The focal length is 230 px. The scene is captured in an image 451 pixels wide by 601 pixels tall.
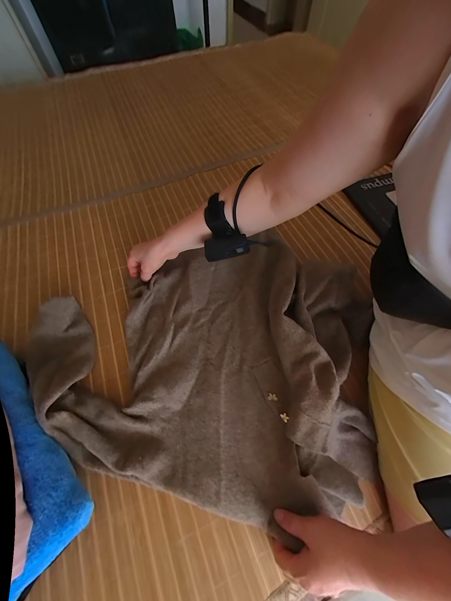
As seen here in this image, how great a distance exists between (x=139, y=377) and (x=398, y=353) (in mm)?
401

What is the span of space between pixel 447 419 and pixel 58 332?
60.5cm

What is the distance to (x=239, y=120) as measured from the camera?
789 mm

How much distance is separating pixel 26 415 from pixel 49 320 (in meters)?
0.166

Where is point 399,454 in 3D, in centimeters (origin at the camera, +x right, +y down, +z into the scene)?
(23.9, 21.1, 31.4)

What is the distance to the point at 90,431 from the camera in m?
0.333

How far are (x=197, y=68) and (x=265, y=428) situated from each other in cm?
125.6

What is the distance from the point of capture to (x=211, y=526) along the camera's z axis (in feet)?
1.024

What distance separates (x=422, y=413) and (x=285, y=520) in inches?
9.22

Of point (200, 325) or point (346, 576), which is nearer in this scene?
point (346, 576)

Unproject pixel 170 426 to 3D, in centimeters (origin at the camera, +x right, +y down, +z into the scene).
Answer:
(-8.4, 19.4, 35.3)

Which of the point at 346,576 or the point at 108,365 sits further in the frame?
the point at 108,365

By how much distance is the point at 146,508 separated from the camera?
0.318m

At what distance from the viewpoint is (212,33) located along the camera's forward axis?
1.256 m

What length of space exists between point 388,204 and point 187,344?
0.558 metres

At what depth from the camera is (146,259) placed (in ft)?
1.407

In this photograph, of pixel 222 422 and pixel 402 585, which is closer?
pixel 402 585

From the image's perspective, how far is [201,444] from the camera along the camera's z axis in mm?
344

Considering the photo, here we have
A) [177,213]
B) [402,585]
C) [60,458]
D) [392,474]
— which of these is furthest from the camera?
[177,213]

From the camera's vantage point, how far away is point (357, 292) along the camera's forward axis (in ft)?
1.374

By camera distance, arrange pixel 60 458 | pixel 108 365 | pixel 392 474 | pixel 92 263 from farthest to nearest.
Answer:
pixel 92 263
pixel 108 365
pixel 392 474
pixel 60 458

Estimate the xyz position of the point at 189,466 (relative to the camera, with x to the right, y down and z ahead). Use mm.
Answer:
(-51, 235, 324)

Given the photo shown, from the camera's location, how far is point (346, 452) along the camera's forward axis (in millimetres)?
346
